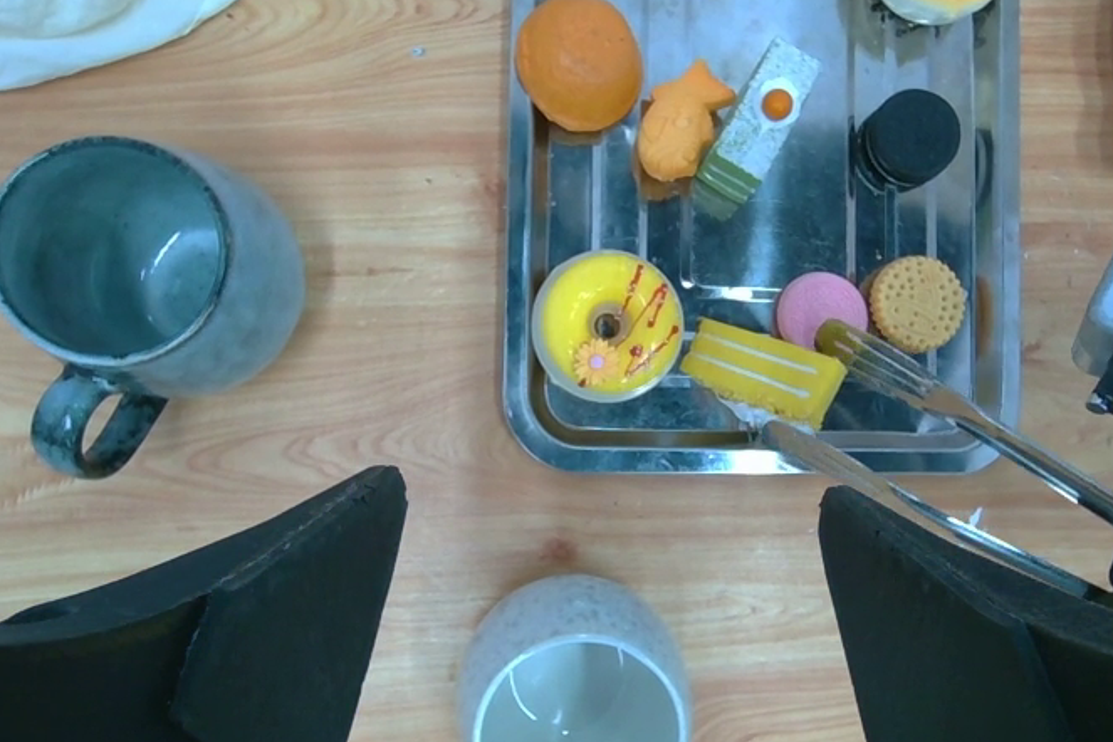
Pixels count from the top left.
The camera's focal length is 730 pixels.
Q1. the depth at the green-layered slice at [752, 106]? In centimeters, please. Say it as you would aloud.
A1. Thirty-two centimetres

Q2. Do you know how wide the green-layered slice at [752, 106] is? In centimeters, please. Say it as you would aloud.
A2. Three centimetres

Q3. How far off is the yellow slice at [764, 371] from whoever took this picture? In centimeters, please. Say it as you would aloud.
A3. Thirty-three centimetres

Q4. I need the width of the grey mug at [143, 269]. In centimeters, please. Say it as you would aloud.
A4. Nine centimetres

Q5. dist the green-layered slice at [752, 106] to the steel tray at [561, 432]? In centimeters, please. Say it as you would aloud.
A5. Seventeen centimetres

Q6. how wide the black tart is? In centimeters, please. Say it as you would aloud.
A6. Five centimetres

